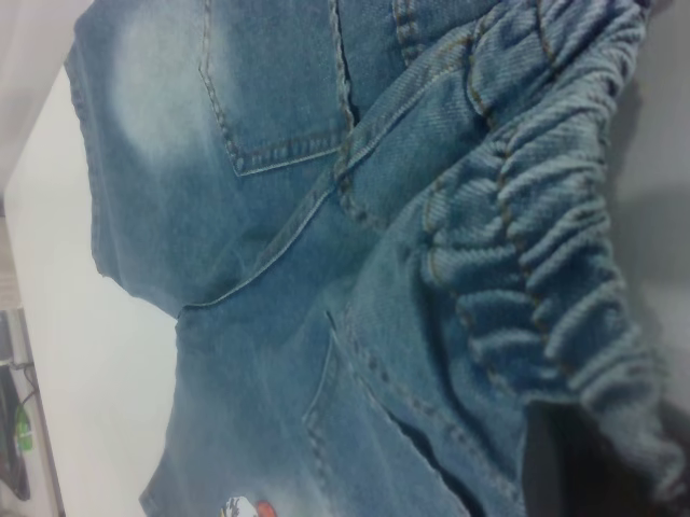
* **depth at the surface at (229, 390) (cm):** 37.9
* **lens-to-surface at (44, 280) distance (cm):** 77.3
* **camera range to the surface at (184, 347) (cm):** 41.0
* **camera-nearest of the surface at (624, 170) and the surface at (21, 31):** surface at (624, 170)
* **extra camera distance the surface at (148, 456) compared to the surface at (215, 474) (cm):** 14.7
* **the surface at (148, 456) → the surface at (21, 31) length (cm):** 40.8
* **Distance (the surface at (229, 390), the surface at (624, 170)) (cm):** 25.9
